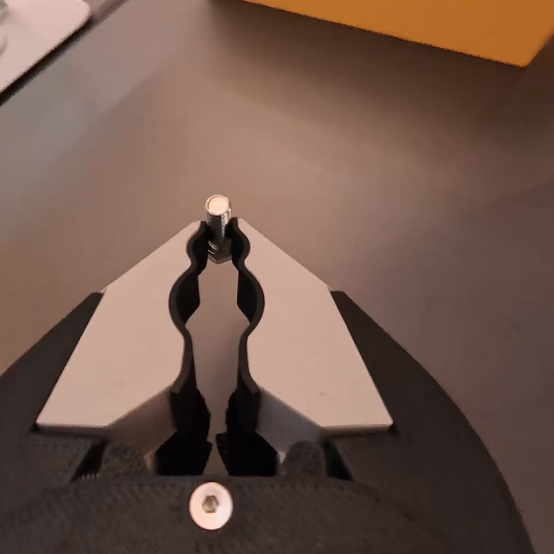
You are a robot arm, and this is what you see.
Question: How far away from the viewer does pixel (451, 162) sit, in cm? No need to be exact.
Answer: I'd estimate 23 centimetres.

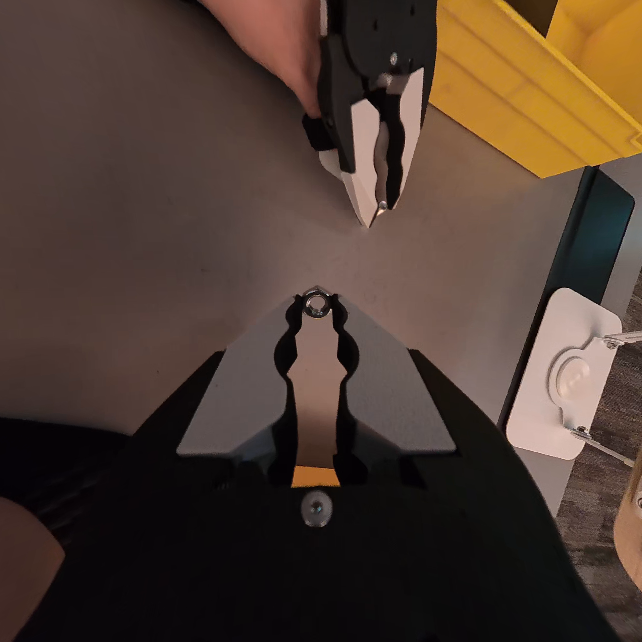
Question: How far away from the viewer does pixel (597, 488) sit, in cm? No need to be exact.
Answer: I'd estimate 163 centimetres.

